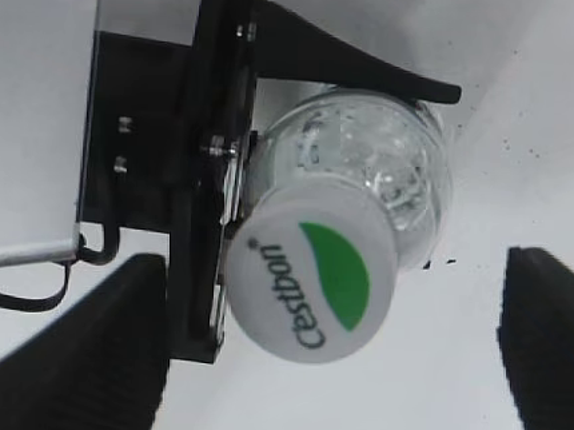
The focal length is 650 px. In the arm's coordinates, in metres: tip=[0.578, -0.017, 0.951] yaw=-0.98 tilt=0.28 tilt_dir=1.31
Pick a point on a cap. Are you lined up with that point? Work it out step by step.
Cap: at (311, 261)
Where the gripper would land: (337, 301)
Error right in the picture ≈ -0.004 m
Error up in the picture ≈ 0.008 m
Picture right, in the arm's axes = (cos(yaw), sin(yaw)) = (cos(-0.98), sin(-0.98)) = (0.557, -0.830)
Picture up, in the arm's axes = (-sin(yaw), cos(yaw)) = (0.830, 0.557)
Move = error right × picture right + error up × picture up = -0.004 × (0.557, -0.830) + 0.008 × (0.830, 0.557) = (0.004, 0.008) m
Target = tip + move = (0.578, -0.017) + (0.004, 0.008) = (0.582, -0.009) m
Distance to move = √(0.004² + 0.008²) = 0.009 m
Lined up (within 0.02 m)? 0.009 < 0.02, so yes
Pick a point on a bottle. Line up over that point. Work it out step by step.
Bottle: at (347, 194)
Where the gripper would land: (337, 301)
Error right in the picture ≈ 0.001 m
Error up in the picture ≈ 0.017 m
Picture right, in the arm's axes = (cos(yaw), sin(yaw)) = (cos(-0.98), sin(-0.98)) = (0.557, -0.830)
Picture up, in the arm's axes = (-sin(yaw), cos(yaw)) = (0.830, 0.557)
Move = error right × picture right + error up × picture up = 0.001 × (0.557, -0.830) + 0.017 × (0.830, 0.557) = (0.015, 0.009) m
Target = tip + move = (0.578, -0.017) + (0.015, 0.009) = (0.593, -0.008) m
Distance to move = √(0.015² + 0.009²) = 0.017 m
Lined up before moving (within 0.02 m)? 0.017 < 0.02, so yes
